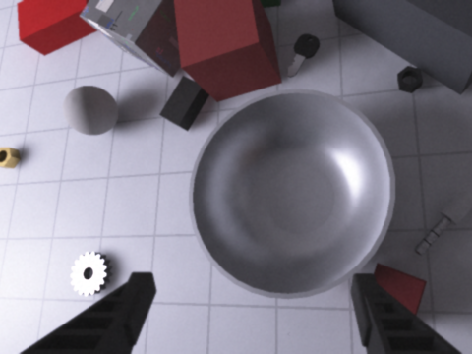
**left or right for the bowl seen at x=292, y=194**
right

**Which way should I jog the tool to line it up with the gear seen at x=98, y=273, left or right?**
left

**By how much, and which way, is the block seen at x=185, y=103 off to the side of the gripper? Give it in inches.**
2.7 in left

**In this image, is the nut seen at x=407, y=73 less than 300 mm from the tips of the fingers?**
yep

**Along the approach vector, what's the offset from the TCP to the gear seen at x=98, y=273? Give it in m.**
0.111 m

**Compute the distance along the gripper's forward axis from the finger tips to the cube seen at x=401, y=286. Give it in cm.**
4.6 cm

